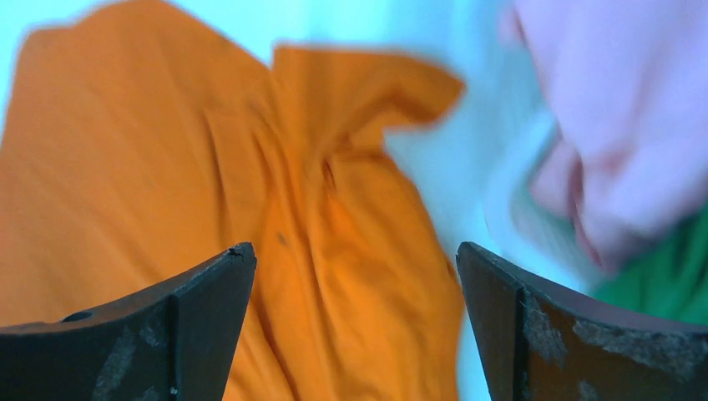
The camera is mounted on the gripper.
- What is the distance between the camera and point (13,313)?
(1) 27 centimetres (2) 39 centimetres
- 2
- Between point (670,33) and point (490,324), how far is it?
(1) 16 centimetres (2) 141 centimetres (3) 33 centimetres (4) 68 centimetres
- 1
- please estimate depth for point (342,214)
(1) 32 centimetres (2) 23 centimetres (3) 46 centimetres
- 1
